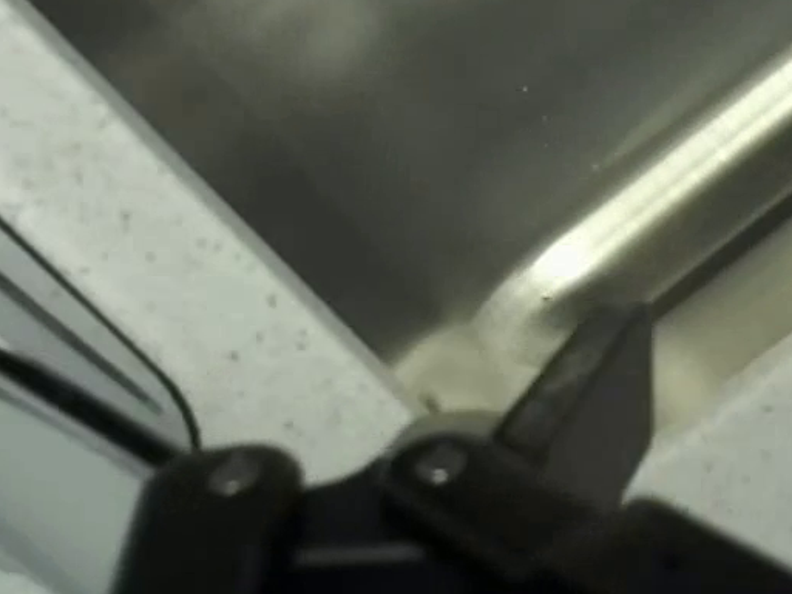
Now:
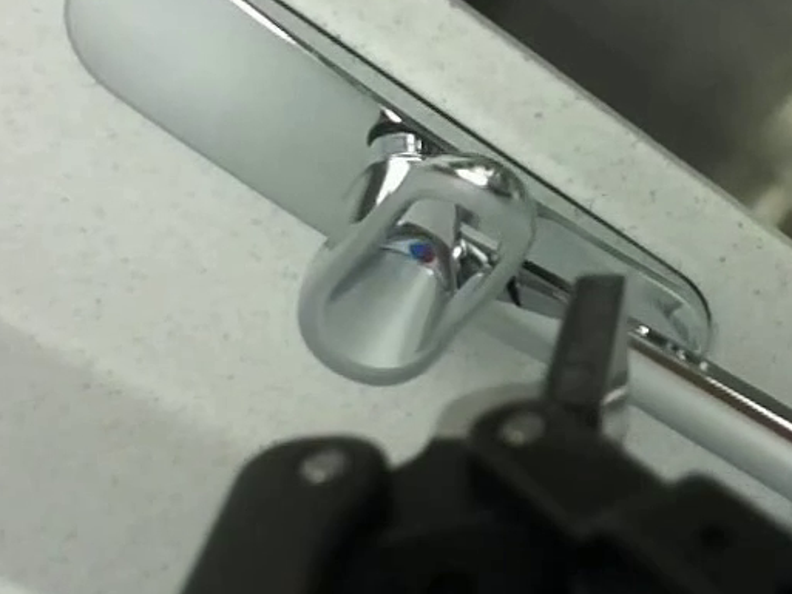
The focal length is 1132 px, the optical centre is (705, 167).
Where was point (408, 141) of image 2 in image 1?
out of view
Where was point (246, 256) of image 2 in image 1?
out of view
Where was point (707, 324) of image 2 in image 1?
hidden
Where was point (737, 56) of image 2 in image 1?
[421, 133]
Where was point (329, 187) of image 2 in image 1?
out of view
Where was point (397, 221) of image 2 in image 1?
out of view
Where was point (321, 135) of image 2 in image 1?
out of view
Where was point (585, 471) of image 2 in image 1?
on the gripper
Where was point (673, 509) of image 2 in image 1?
on the gripper
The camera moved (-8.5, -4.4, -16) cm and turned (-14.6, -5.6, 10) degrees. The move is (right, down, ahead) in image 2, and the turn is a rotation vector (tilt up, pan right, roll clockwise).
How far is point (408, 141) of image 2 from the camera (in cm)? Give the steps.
Same point in image 1: out of view, so can't triangulate
Estimated depth ~ 38.5 cm
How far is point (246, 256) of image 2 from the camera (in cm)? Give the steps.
Same point in image 1: out of view, so can't triangulate
Estimated depth ~ 41.4 cm
